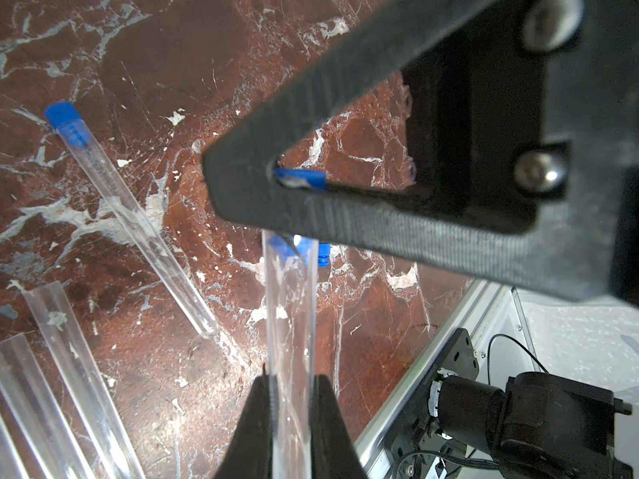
camera-nearest of pixel (159,342) and pixel (416,415): Pixel (159,342).
lens-to-pixel (178,404) distance: 0.17 m.
pixel (57,87) or pixel (326,399) farther away: Pixel (57,87).
pixel (87,371) camera distance: 0.14 m.
